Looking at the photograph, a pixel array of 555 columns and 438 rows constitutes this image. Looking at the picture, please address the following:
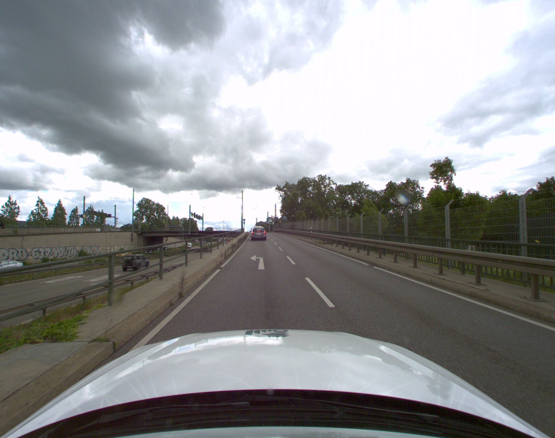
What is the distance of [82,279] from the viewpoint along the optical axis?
2057cm

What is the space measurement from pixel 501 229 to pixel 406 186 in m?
83.1

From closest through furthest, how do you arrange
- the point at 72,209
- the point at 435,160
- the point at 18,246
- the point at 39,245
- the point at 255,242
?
1. the point at 435,160
2. the point at 255,242
3. the point at 18,246
4. the point at 39,245
5. the point at 72,209

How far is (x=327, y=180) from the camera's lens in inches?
2561

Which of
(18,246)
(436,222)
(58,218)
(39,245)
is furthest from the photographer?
(58,218)

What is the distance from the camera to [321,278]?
8063 millimetres

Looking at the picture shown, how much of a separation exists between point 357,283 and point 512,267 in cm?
322

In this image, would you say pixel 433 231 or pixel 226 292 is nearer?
pixel 226 292

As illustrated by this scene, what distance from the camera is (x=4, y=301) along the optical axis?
1246 centimetres

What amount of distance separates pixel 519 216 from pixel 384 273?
380cm

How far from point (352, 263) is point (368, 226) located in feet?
24.3

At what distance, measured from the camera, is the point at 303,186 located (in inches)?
2490

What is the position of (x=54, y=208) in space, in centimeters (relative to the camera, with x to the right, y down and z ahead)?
(-5096, -230, 5726)

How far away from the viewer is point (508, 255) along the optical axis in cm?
663

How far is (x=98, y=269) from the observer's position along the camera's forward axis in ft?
95.7

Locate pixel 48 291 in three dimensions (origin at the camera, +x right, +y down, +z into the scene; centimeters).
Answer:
(-1410, 440, 1519)

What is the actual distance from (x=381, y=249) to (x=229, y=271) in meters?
7.90

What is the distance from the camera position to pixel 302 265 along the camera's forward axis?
10.9 metres

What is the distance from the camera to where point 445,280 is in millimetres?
7155

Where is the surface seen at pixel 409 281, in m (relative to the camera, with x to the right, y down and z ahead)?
(3.73, 1.77, 7.60)

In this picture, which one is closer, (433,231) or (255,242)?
(433,231)

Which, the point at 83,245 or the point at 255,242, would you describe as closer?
the point at 255,242

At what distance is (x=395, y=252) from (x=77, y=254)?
56596 mm
